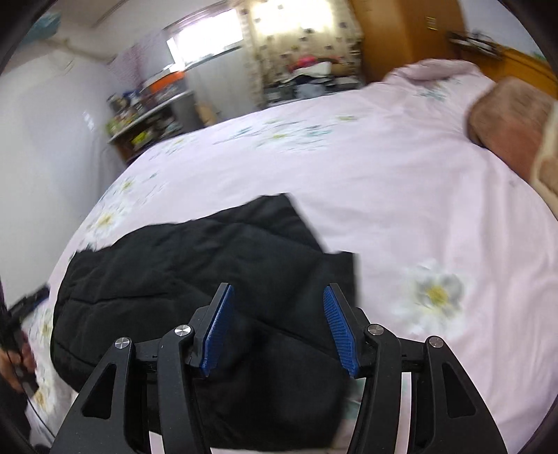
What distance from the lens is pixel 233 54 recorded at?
122.2 centimetres

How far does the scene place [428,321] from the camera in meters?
0.173

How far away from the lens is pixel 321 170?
1.307 feet

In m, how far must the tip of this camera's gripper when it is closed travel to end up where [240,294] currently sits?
0.046

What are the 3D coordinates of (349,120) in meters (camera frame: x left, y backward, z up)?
(-0.217, -0.549, 0.341)

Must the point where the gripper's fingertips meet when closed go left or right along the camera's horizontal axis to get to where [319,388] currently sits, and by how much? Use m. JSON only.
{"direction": "right", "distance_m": 0.027}

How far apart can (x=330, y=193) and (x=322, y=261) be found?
194 mm

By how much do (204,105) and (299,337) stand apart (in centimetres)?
189.8

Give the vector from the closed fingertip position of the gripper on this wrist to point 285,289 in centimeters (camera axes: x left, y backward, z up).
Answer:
(-0.5, -3.4, -0.6)

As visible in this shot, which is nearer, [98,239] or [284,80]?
[98,239]

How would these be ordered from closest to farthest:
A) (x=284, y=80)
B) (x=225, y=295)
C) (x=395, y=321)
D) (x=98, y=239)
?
(x=225, y=295)
(x=395, y=321)
(x=98, y=239)
(x=284, y=80)

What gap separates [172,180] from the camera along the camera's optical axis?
56.4 cm

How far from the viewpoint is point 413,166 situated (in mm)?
336

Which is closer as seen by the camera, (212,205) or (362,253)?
(362,253)

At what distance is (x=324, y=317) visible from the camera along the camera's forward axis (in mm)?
145

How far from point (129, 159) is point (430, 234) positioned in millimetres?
1961

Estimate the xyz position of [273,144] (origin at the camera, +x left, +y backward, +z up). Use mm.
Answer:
(10, -548, 247)

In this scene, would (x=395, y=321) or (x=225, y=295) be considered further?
(x=395, y=321)

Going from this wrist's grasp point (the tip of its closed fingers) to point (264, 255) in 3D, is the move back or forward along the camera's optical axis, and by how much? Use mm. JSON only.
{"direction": "forward", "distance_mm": 54}

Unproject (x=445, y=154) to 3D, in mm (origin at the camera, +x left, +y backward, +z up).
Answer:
(-367, -337, 176)

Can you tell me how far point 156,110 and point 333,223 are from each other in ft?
5.038

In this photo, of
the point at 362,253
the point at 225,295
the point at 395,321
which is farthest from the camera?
the point at 362,253

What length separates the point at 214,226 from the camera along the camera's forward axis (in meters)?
0.221

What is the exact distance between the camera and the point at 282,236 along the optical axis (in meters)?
0.199

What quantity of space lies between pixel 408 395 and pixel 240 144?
2.252 feet

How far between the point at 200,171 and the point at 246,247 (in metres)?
0.436

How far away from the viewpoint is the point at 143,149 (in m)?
1.387
